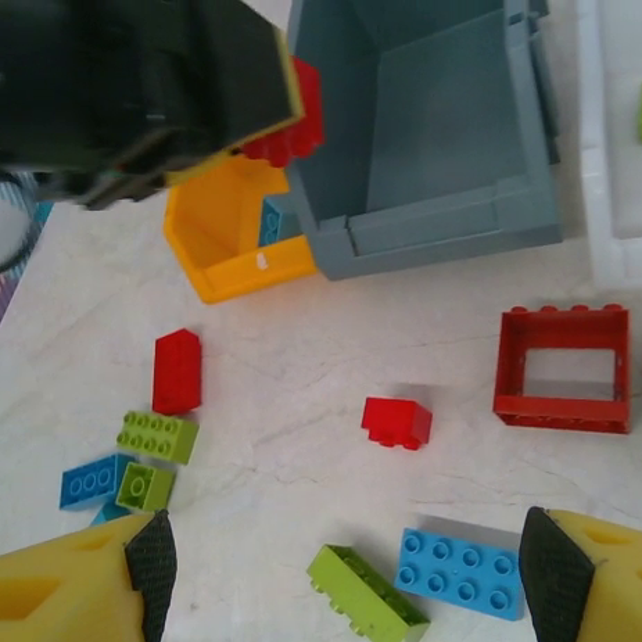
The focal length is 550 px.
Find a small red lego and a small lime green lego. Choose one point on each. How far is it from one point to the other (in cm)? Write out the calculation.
Small red lego: at (175, 366), depth ~ 43.0 cm
Small lime green lego: at (379, 610), depth ~ 27.6 cm
Gap in the image plane ~ 18.9 cm
Depth gap = 43.0 - 27.6 = 15.4 cm
Total distance = sqrt(gap in the image plane**2 + depth gap**2) = sqrt(18.9**2 + 15.4**2) = 24.4 cm
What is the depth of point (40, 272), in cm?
63.1
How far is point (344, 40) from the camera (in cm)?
41.8
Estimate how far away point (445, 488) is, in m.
0.314
